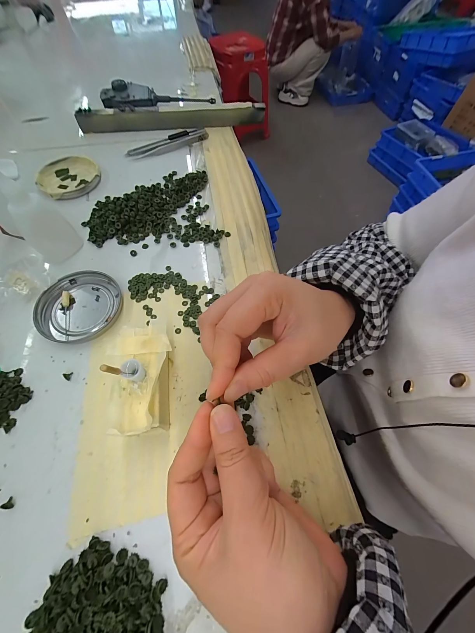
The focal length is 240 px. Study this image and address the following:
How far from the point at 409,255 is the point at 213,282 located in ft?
0.704

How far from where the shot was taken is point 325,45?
6.073 feet

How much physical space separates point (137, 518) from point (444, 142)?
2185mm

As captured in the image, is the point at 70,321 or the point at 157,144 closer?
the point at 70,321

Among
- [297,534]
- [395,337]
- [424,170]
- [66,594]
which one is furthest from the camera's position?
[424,170]

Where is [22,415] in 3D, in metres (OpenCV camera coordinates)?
(-0.177, 0.082, 0.200)

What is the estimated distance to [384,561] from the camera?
0.113 metres

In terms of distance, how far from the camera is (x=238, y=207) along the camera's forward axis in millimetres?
307

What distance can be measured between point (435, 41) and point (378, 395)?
252.7 cm

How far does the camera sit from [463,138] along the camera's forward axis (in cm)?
146.4

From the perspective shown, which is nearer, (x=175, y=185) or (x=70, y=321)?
(x=70, y=321)

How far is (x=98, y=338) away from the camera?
0.231 m

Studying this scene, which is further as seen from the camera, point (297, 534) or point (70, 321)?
point (70, 321)

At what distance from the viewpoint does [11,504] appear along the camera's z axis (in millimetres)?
172

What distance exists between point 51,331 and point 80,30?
136.2 centimetres

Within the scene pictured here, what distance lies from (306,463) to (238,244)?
225 mm

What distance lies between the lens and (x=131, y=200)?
0.298 m

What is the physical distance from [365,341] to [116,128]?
19.09 inches

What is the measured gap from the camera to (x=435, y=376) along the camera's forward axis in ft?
0.587

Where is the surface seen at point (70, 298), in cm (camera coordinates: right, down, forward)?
(-17.2, -1.9, 24.9)

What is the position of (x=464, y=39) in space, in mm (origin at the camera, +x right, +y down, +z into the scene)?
(1404, -1711, 1500)

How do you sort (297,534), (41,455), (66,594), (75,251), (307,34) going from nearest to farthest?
(297,534)
(66,594)
(41,455)
(75,251)
(307,34)

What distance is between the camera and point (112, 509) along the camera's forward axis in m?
0.173
